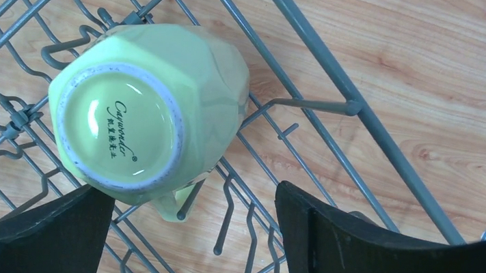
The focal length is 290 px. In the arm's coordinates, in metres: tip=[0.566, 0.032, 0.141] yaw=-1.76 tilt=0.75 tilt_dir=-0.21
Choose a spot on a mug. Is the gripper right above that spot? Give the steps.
Mug: at (149, 95)
Spot straight below the gripper: (198, 152)
Error right in the picture ≈ -0.012 m
Error up in the picture ≈ 0.041 m
Picture right, in the arm's axes = (cos(yaw), sin(yaw)) = (cos(-1.76), sin(-1.76)) = (-0.188, -0.982)
Picture up, in the arm's axes = (-sin(yaw), cos(yaw)) = (0.982, -0.188)
Move = error right × picture right + error up × picture up = -0.012 × (-0.188, -0.982) + 0.041 × (0.982, -0.188) = (0.043, 0.004) m
Goal = tip + move = (0.566, 0.032) + (0.043, 0.004) = (0.609, 0.036) m
Length of the move = √(0.043² + 0.004²) = 0.043 m
Lined up (within 0.02 m)? 0.043 ≥ 0.02, so no
